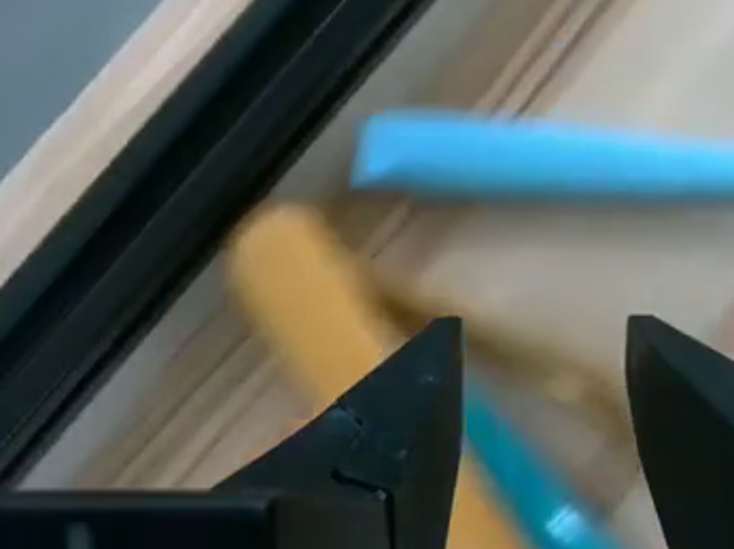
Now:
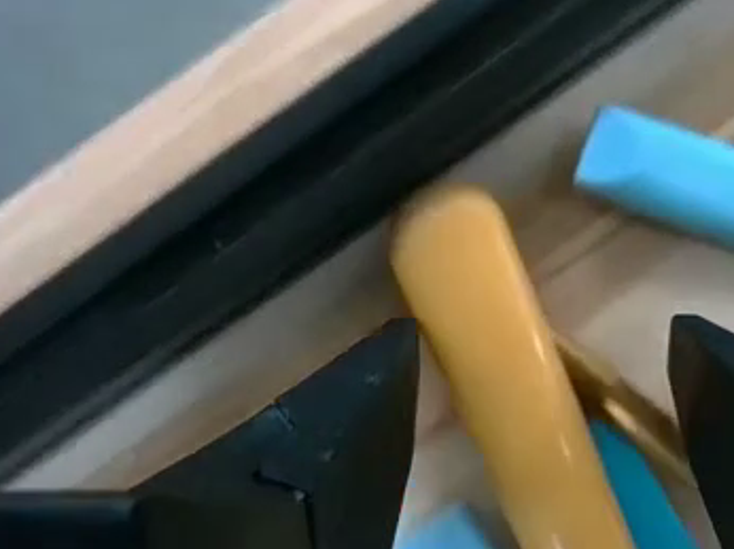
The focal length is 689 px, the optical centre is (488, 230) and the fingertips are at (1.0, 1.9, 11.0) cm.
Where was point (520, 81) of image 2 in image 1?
[292, 109]
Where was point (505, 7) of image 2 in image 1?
[267, 45]
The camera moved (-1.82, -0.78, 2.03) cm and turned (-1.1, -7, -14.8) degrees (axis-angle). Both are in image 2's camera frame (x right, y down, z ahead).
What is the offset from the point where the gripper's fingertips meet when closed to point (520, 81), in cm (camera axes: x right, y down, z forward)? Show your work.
Match in image 1: (292, 109)
Lens distortion: small
With the camera's turn undone = (292, 109) rotated by (1.1, 7, 14.8) degrees = (417, 64)
Shift in x = 417 - 520 = -103 px
Pixels from centre = 417 - 488 = -71 px
Depth = (focal length * move right - pixels from centre * move ahead) / shift = (689 * (-1.82) - (-71) * 2.03) / (-103) = (-1253.98 - (-144.13)) / (-103) = -1109.85 / (-103) = 10.8 cm
Right of the camera = (x - centre x) * depth / focal length = (520 - 488) * 10.8 / 689 = 0.5 cm
Down from the camera = (y - centre y) * depth / focal length = (81 - 230) * 10.8 / 689 = -2.3 cm
Offset = (right, down, depth) - fingertips = (0.5, -2.3, 10.8) - (1.0, 1.9, 11.0) = (-0.5, -4.2, -0.2) cm
Between the fingers? no
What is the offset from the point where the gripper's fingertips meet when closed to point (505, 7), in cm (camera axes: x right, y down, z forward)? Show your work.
Match in image 1: (267, 45)
Lens distortion: small
With the camera's turn undone = (267, 45) rotated by (1.1, 7, 14.8) degrees = (409, -3)
Shift in x = 409 - 505 = -96 px
Pixels from centre = 409 - 488 = -79 px
Depth = (focal length * move right - pixels from centre * move ahead) / shift = (689 * (-1.82) - (-79) * 2.03) / (-96) = (-1253.98 - (-160.37)) / (-96) = -1093.61 / (-96) = 11.4 cm
Right of the camera = (x - centre x) * depth / focal length = (505 - 488) * 11.4 / 689 = 0.3 cm
Down from the camera = (y - centre y) * depth / focal length = (7 - 230) * 11.4 / 689 = -3.7 cm
Offset = (right, down, depth) - fingertips = (0.3, -3.7, 11.4) - (1.0, 1.9, 11.0) = (-0.7, -5.6, 0.4) cm
Between the fingers? no
